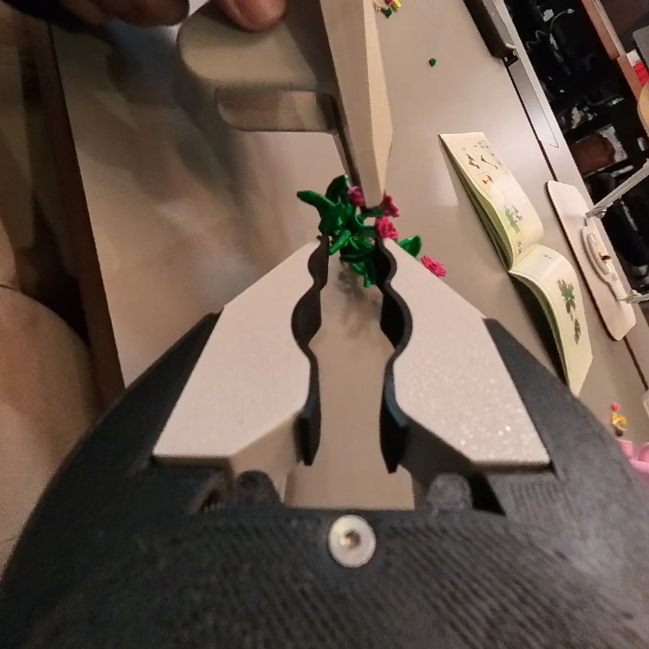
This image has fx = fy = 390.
the spot at pixel <155, 343> rearward offset from the spot at pixel <109, 429> ... 7 cm
the spot at pixel <95, 135> depth from viewpoint ... 14 cm
the spot at pixel <160, 264> range from camera ... 15 cm
